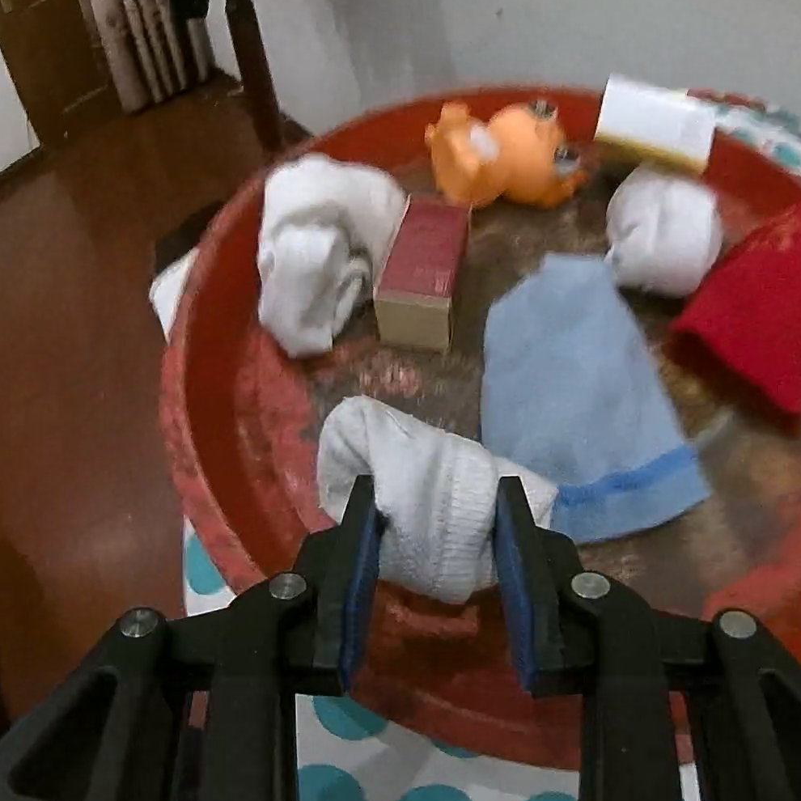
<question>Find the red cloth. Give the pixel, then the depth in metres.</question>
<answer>x=764, y=307, 0.16 meters</answer>
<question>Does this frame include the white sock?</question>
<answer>yes</answer>
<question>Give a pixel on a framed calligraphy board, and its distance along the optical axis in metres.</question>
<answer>There isn't a framed calligraphy board in this view.</answer>
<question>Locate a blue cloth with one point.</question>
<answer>x=569, y=382</answer>
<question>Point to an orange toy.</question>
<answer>x=505, y=150</answer>
